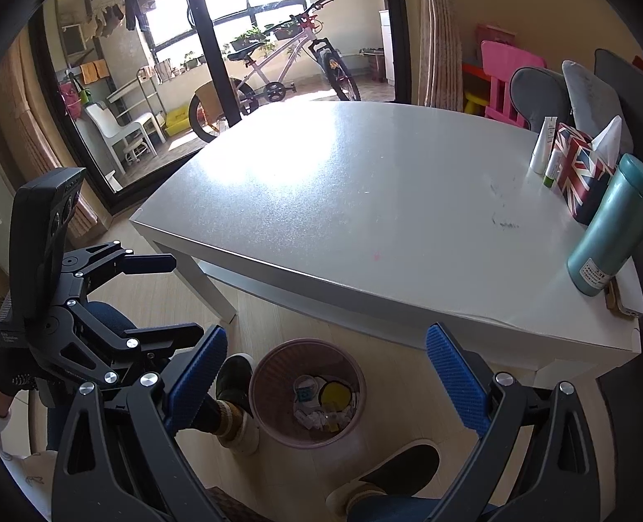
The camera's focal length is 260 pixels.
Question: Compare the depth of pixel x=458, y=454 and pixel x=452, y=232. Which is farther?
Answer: pixel x=458, y=454

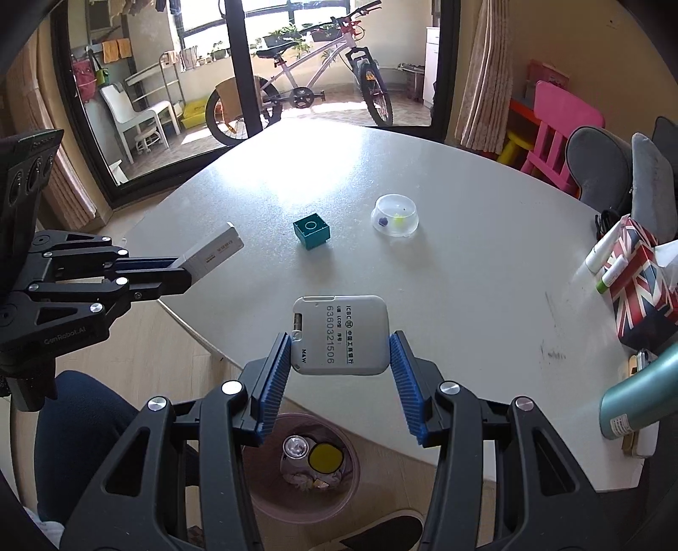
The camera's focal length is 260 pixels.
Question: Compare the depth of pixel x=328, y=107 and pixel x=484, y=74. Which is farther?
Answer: pixel x=328, y=107

